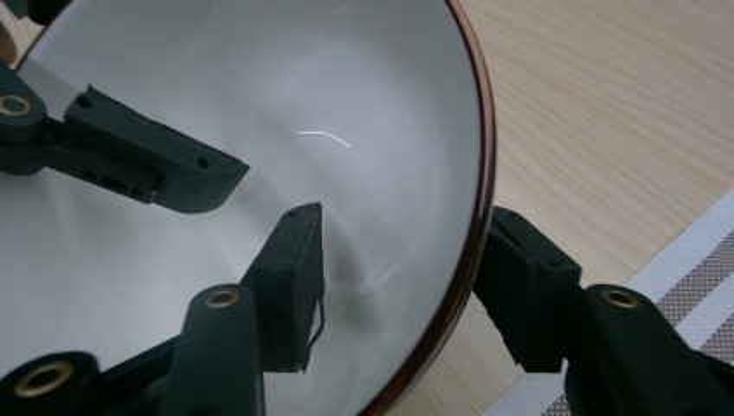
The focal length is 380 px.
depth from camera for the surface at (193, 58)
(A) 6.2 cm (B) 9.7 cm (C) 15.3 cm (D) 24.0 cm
(C) 15.3 cm
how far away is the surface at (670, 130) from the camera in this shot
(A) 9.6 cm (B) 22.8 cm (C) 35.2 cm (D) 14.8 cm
(B) 22.8 cm
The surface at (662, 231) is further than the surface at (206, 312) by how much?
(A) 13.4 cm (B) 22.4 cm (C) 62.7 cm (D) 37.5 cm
(A) 13.4 cm
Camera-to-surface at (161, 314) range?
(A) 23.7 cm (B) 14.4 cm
(B) 14.4 cm
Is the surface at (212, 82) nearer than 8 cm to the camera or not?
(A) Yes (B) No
(B) No
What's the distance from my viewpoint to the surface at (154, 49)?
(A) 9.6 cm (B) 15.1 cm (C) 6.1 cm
(B) 15.1 cm
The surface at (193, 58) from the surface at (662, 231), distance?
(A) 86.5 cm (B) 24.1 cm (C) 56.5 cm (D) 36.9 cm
(B) 24.1 cm
